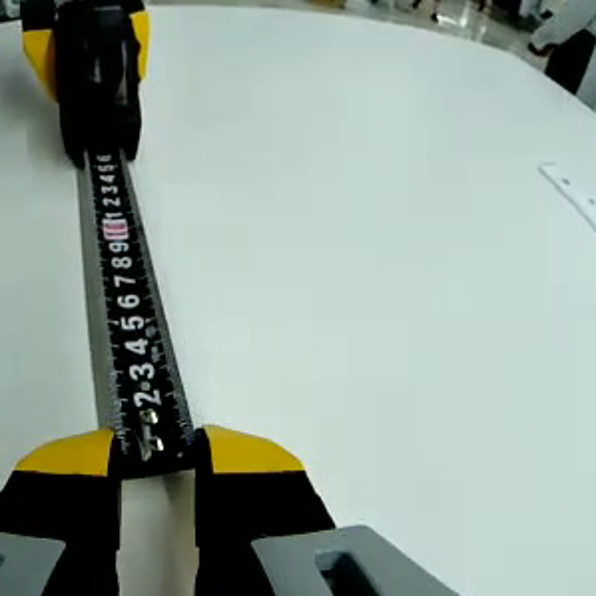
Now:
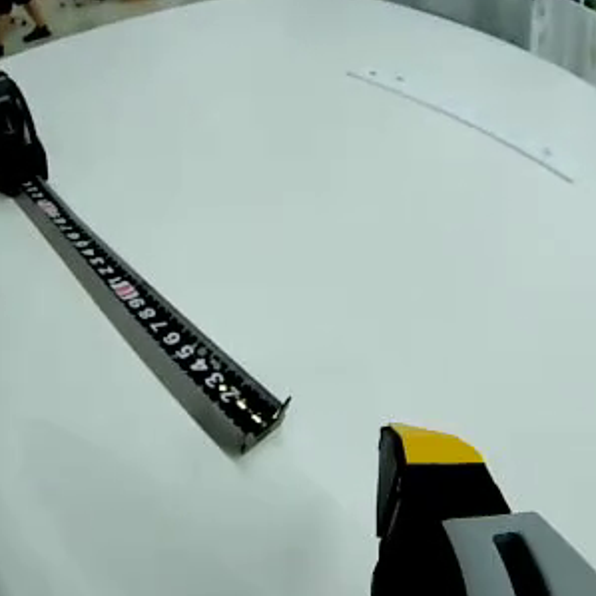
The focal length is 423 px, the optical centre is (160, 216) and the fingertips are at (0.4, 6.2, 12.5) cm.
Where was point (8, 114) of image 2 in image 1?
[101, 57]
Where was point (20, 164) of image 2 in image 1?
[100, 124]
